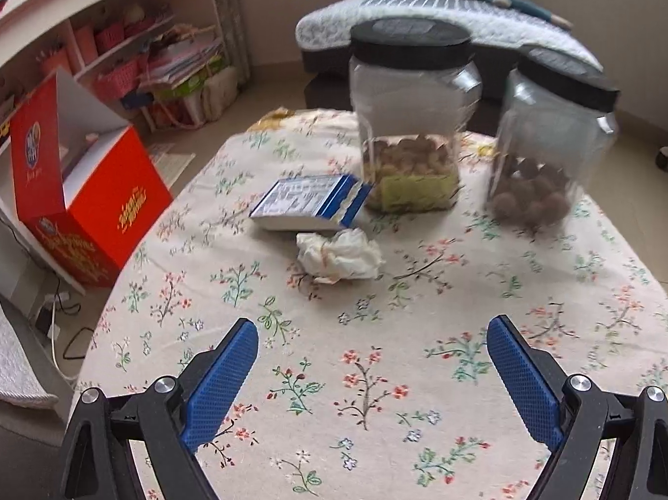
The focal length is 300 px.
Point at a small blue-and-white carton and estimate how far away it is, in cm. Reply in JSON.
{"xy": [307, 202], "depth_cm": 24.9}
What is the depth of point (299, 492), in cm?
14.4
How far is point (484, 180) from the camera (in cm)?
30.9
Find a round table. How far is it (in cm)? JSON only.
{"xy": [379, 405], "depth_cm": 18.4}
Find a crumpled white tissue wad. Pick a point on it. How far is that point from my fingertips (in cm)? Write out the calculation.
Where the fingertips would meet: at (372, 318), depth ≈ 13.1 cm
Crumpled white tissue wad: at (341, 256), depth ≈ 22.1 cm
Forward = object depth − fingertip depth = 22.1 − 13.1 = 9.0 cm
Right of the fingertips ≈ -2.3 cm
Down from the fingertips ≈ -2.3 cm
Straight-line distance = √(forward² + right² + down²) = √(9.0² + (-2.3)² + (-2.3)²) = 9.6 cm
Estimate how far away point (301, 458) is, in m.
0.16
